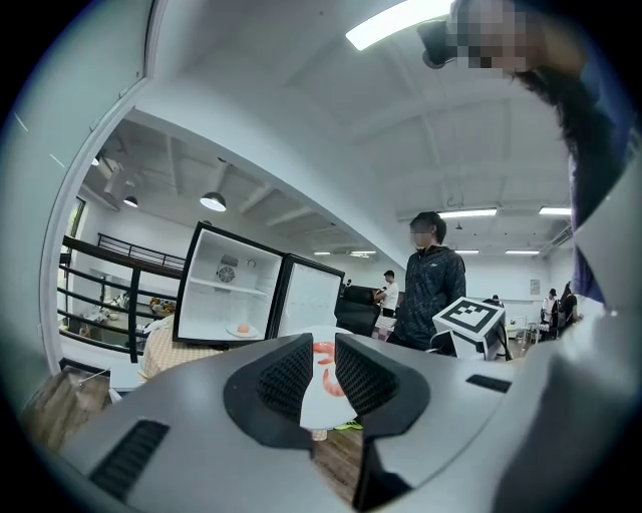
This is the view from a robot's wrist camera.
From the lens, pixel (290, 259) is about 28.4 inches away.
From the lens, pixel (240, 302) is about 30.7 inches away.
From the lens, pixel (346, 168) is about 97.8 inches away.
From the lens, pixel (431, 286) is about 30.1 inches away.
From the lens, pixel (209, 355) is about 18.0 inches away.
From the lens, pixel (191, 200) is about 146.4 inches away.
